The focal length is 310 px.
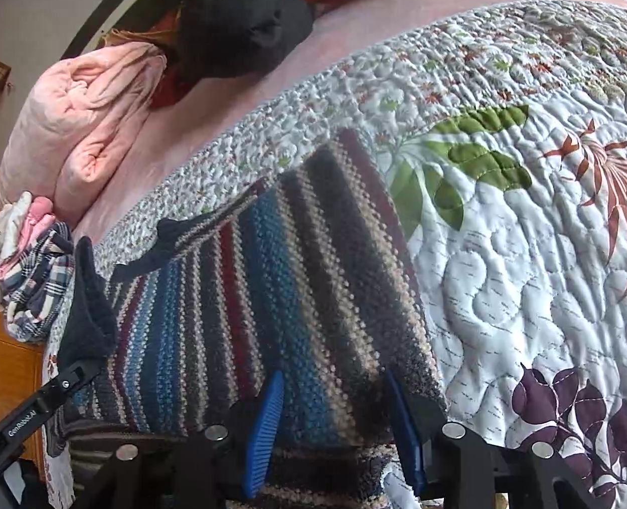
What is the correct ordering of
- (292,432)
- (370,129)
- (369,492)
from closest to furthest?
(369,492) → (292,432) → (370,129)

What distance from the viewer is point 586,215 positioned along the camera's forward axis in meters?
0.110

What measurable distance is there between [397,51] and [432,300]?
24.0cm

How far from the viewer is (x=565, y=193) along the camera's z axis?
0.395ft

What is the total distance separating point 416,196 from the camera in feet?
0.558

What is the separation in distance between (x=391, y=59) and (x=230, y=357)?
27.8 cm

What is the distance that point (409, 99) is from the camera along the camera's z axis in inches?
8.09

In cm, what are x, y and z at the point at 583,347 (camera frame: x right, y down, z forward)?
(11.8, 3.6, 9.2)

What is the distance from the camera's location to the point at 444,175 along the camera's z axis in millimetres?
165

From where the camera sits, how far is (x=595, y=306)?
9.4 centimetres

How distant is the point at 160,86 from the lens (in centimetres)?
67.8

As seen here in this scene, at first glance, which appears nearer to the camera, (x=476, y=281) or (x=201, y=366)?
(x=476, y=281)

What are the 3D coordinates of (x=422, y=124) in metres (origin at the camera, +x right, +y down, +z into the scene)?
(0.072, -0.092, 0.189)

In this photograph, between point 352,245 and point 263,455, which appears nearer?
point 263,455

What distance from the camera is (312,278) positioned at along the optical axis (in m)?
0.154

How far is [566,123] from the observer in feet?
0.430

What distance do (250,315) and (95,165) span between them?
28.29 inches

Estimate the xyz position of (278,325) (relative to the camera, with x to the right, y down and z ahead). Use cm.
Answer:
(-1.9, 3.7, 16.0)

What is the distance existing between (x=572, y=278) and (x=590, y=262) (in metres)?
0.014

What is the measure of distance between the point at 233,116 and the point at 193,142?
8.9 cm

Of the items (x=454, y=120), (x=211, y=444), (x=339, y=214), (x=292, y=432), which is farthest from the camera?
(x=454, y=120)

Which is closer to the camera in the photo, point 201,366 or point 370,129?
point 201,366

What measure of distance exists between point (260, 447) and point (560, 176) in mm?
187
